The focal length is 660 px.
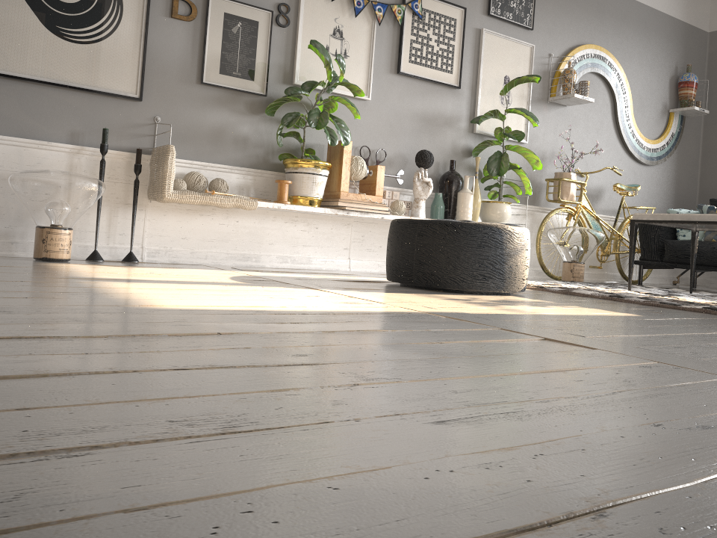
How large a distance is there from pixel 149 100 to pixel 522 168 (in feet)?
9.85

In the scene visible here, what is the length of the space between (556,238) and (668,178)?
220 centimetres

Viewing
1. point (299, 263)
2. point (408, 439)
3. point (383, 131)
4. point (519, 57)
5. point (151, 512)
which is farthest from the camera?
point (519, 57)

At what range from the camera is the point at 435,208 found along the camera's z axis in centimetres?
462

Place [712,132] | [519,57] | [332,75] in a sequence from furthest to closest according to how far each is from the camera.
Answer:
[712,132] → [519,57] → [332,75]

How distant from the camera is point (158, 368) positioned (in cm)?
102

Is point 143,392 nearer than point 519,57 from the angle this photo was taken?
Yes

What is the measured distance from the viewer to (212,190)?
11.7 ft

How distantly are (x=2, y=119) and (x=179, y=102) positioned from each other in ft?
2.98

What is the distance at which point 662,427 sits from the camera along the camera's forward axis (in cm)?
88

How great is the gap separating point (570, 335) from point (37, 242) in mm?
2509

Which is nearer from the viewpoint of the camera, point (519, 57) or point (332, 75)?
point (332, 75)

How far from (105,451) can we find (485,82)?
4781mm

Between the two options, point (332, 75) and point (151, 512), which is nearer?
point (151, 512)

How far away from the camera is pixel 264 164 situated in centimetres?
407

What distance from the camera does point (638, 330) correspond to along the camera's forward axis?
2.07 metres

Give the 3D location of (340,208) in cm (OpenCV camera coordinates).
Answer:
(-11, -38, 407)

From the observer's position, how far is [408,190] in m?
4.66

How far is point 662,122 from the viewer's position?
20.8ft

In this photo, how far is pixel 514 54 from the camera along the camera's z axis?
514cm

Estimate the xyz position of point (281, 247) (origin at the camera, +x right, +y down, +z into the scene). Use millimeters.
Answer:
(-488, -136, 4176)

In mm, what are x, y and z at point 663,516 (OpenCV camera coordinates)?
(266, 216, 587)

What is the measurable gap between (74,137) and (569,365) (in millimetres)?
2999
